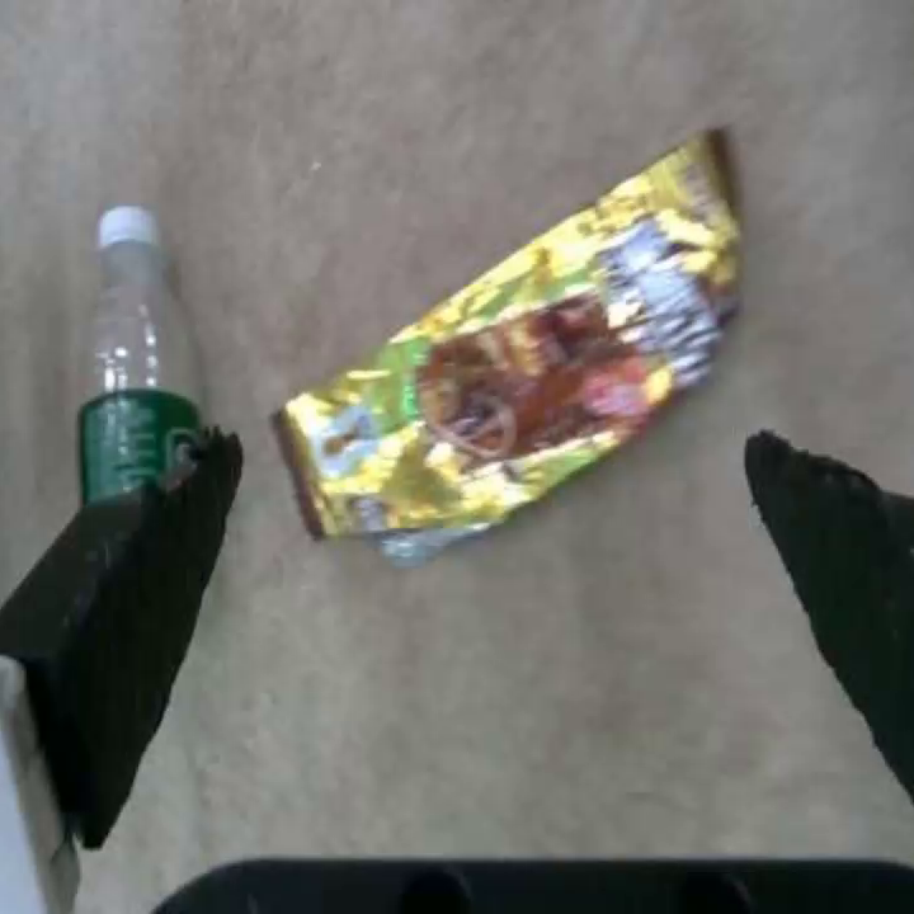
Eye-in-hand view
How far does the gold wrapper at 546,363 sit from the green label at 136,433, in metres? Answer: 0.195 metres
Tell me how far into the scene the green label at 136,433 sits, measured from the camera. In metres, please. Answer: 0.294 metres
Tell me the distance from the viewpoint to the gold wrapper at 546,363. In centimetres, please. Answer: 24.5 centimetres
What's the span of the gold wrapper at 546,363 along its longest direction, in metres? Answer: 0.199 metres
